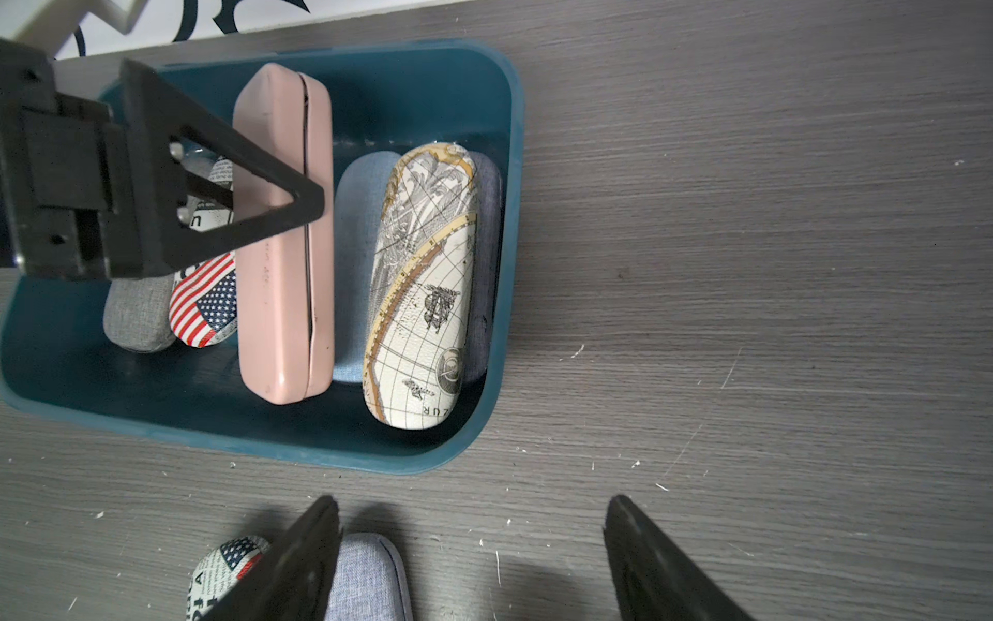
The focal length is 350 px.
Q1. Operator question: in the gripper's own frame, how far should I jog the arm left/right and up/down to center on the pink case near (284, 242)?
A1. left 9.9 cm, up 3.9 cm

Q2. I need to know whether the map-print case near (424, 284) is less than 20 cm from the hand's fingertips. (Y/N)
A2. Y

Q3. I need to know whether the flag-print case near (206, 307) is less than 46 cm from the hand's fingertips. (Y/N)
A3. Y

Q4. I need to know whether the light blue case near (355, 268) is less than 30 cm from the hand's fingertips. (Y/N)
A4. Y

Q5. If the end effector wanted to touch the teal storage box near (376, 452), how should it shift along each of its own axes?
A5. left 5.4 cm, down 5.1 cm, forward 6.7 cm

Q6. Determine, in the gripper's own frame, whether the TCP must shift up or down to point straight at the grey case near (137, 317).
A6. down

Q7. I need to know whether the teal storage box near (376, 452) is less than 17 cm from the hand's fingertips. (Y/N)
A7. Y

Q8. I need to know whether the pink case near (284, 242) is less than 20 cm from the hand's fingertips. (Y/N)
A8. Y

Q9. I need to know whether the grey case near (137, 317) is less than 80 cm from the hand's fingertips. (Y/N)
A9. Y

